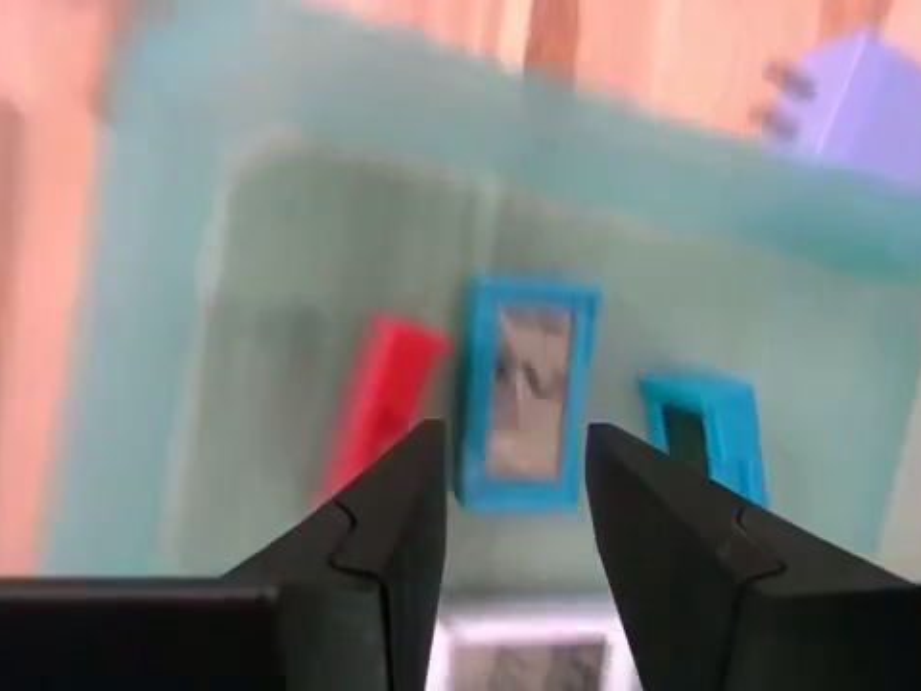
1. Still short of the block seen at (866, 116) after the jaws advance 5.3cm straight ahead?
yes
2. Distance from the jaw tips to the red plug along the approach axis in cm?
~4.9cm
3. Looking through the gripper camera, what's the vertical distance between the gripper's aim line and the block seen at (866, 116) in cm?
5.8cm up
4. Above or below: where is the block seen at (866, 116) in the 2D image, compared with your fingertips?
above
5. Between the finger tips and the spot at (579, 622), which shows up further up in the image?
the finger tips
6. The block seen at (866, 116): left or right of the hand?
right
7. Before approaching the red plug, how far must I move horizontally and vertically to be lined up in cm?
2.3cm to the left, 0.3cm up
